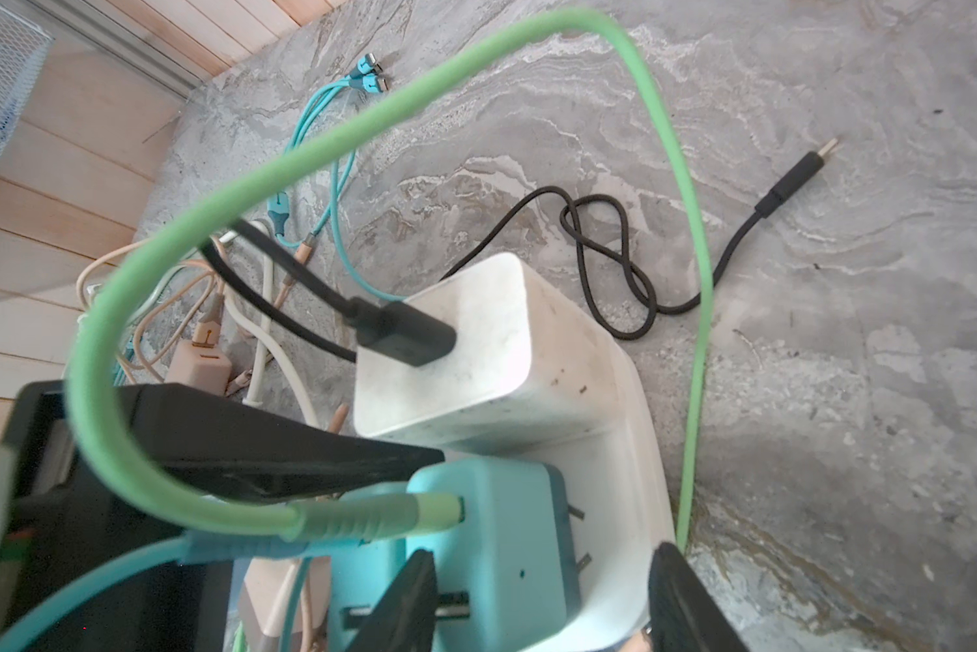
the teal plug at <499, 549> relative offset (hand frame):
0.6 cm left, 0.5 cm up, 0.1 cm forward
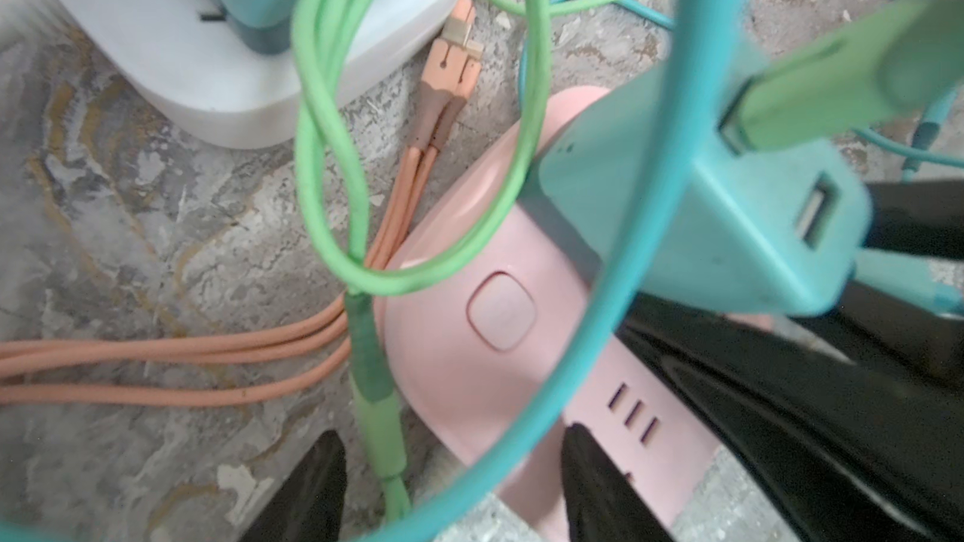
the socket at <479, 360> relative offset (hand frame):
0.7 cm right, 1.8 cm up, 0.9 cm forward
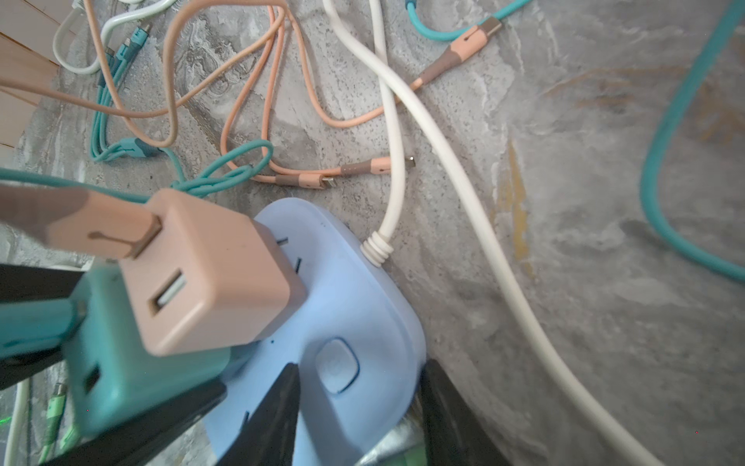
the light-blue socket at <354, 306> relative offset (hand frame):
0.1 cm right, 2.1 cm up, 1.2 cm forward
